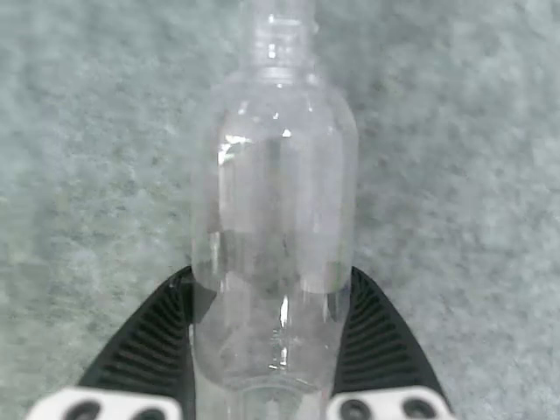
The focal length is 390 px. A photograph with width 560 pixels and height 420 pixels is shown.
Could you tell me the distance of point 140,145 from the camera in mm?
117

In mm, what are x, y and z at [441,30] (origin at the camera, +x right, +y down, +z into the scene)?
(46, -54, 119)

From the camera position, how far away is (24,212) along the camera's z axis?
0.12 meters

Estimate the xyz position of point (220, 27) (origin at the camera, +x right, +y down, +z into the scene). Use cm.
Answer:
(-1.9, -5.3, 11.4)

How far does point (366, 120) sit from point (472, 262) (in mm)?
59

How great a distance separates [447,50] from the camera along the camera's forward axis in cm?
12.0

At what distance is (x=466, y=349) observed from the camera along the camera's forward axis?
5.38 inches

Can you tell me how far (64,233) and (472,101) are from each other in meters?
0.13

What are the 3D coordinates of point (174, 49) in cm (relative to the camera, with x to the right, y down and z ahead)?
(-3.2, -4.6, 11.4)

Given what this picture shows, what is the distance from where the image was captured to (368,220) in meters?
0.12

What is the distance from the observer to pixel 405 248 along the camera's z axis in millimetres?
129

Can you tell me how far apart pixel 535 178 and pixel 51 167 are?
15.0 cm

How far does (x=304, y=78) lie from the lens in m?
0.11

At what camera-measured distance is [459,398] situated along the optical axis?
0.14 meters

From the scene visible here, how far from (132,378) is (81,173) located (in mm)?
64

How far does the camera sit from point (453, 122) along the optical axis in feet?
0.41

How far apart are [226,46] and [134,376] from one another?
0.289 feet

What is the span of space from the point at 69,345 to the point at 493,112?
0.497ft
